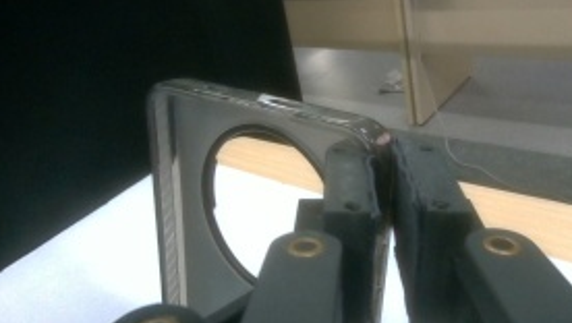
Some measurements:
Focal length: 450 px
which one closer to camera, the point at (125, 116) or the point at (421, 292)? the point at (421, 292)
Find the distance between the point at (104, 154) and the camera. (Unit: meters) 1.3 m
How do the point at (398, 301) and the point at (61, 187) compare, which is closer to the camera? the point at (398, 301)
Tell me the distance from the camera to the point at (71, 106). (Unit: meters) 1.2 m
